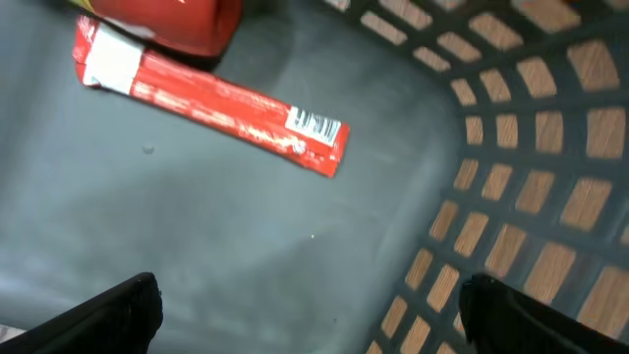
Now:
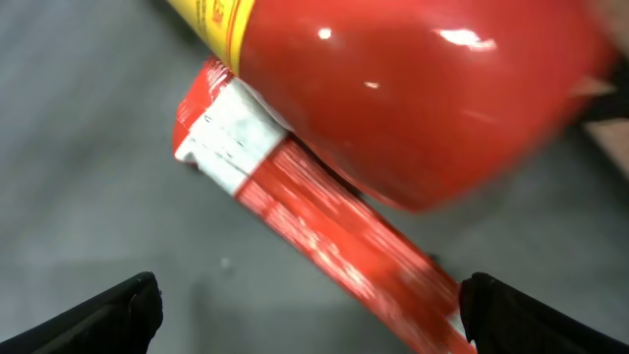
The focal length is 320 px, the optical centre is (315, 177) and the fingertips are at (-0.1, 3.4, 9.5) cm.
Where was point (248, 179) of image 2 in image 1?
[134, 80]
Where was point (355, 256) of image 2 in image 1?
[213, 104]
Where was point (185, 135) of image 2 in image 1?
[84, 67]
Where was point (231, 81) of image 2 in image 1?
[99, 25]
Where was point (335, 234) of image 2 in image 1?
[197, 95]
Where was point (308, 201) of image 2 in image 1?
[174, 81]
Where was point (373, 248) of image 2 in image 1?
[222, 96]
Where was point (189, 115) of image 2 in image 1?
[81, 55]
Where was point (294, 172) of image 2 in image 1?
[160, 68]
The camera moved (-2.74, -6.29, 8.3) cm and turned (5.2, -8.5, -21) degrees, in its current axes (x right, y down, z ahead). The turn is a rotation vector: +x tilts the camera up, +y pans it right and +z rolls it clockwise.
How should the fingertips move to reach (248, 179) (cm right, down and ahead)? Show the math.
Same point in image 1: (134, 80)
Lens distortion: small
Corrected for the turn = (134, 80) rotated by (-5.2, 8.5, 21) degrees = (232, 70)
Shift in y = 70 − 179 = -109 px
Pixels from centre = 70 − 177 = -107 px
Depth = (focal length × move down − pixels from centre × move ahead) ÷ shift = (320 × (-6.29) − (-107) × 8.3) ÷ (-109) = (-2012.8 − (-888.1)) ÷ (-109) = -1124.7 ÷ (-109) = 10.3 cm
Right of the camera = (x − centre x) × depth ÷ focal length = (248 − 315) × 10.3 ÷ 320 = -2.2 cm
Down from the camera = (y − centre y) × depth ÷ focal length = (179 − 177) × 10.3 ÷ 320 = 0.1 cm
Offset = (right, down, depth) − fingertips = (-2.2, 0.1, 10.3) − (-0.1, 3.4, 9.5) = (-2.1, -3.3, 0.8) cm
Between the fingers? no
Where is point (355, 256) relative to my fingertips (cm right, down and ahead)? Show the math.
Same point in image 1: (213, 104)
Lens distortion: small
Corrected for the turn = (213, 104) rotated by (-5.2, 8.5, 21) degrees = (290, 113)
Shift in y = 113 − 256 = -143 px
Pixels from centre = 113 − 177 = -64 px
Depth = (focal length × move down − pixels from centre × move ahead) ÷ shift = (320 × (-6.29) − (-64) × 8.3) ÷ (-143) = (-2012.8 − (-531.2)) ÷ (-143) = -1481.6 ÷ (-143) = 10.4 cm
Right of the camera = (x − centre x) × depth ÷ focal length = (355 − 315) × 10.4 ÷ 320 = 1.3 cm
Down from the camera = (y − centre y) × depth ÷ focal length = (256 − 177) × 10.4 ÷ 320 = 2.6 cm
Offset = (right, down, depth) − fingertips = (1.3, 2.6, 10.4) − (-0.1, 3.4, 9.5) = (1.4, -0.8, 0.9) cm
Between the fingers? maybe
